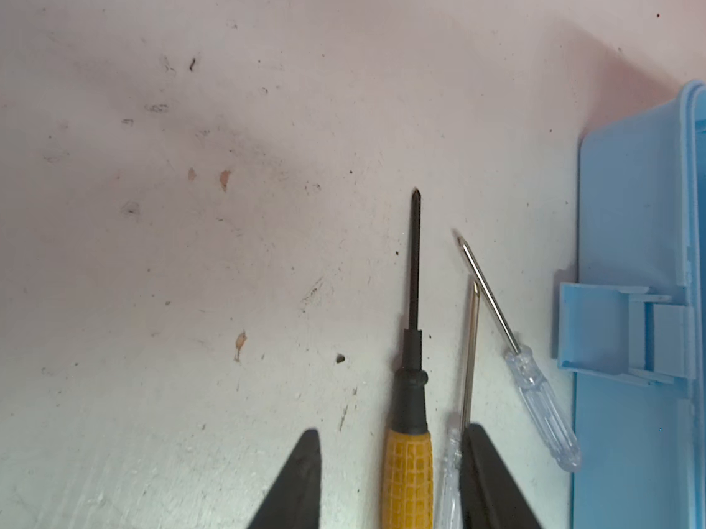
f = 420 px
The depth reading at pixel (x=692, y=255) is 7.6 inches.
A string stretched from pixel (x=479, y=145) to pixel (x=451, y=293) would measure 3.2 inches.
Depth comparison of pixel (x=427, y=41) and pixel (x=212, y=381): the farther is pixel (x=427, y=41).
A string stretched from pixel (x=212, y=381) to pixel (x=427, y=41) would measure 7.5 inches.
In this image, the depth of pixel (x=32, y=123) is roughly 6.0 inches.
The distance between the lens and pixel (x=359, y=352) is 7.8 inches.
